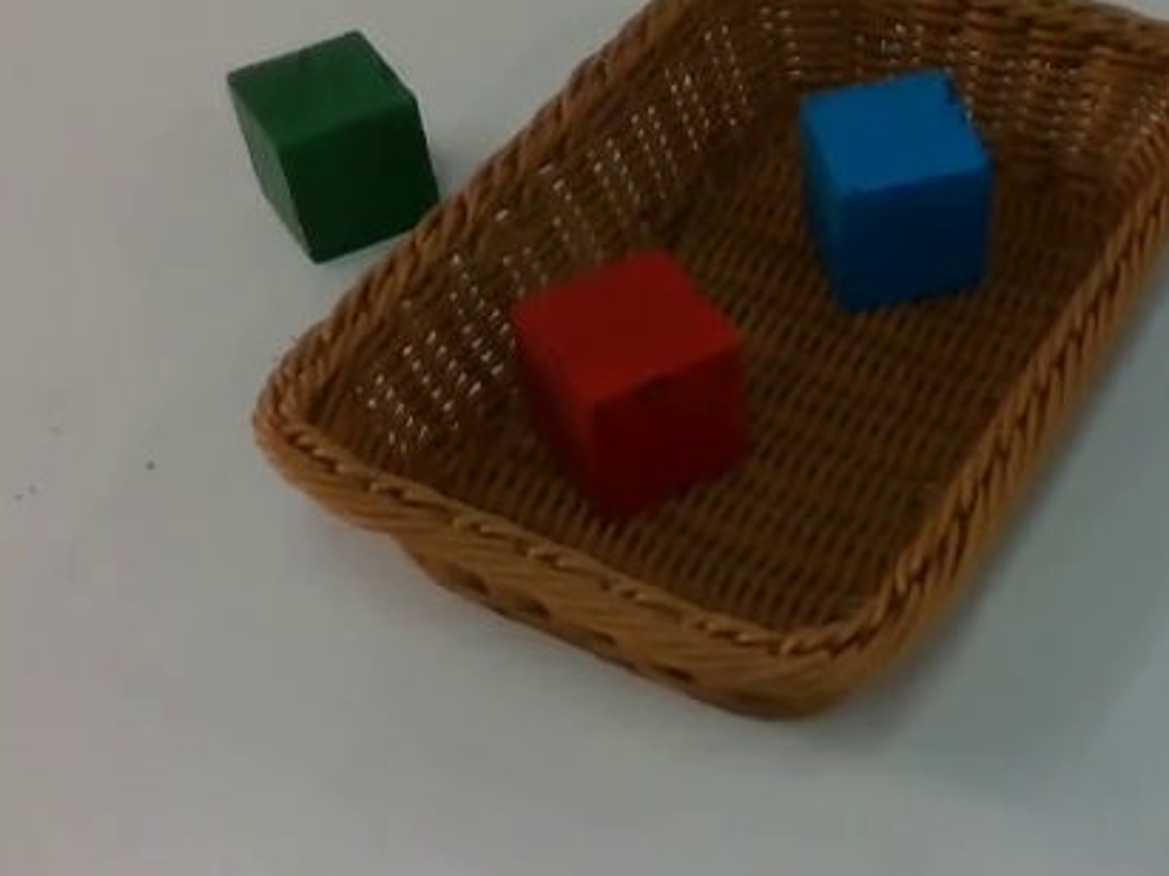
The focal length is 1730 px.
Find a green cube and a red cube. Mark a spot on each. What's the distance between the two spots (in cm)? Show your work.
Green cube: pixel (337, 137), depth ~ 56.7 cm
Red cube: pixel (632, 376), depth ~ 47.1 cm
Gap across the image ~ 13.8 cm
Depth gap = 56.7 - 47.1 = 9.6 cm
Total distance = sqrt(gap across the image**2 + depth gap**2) = sqrt(13.8**2 + 9.6**2) = 16.8 cm
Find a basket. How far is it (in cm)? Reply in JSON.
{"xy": [621, 618], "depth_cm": 42.2}
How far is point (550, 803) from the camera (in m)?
0.456
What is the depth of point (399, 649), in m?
0.489
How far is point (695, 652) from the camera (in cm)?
41.5
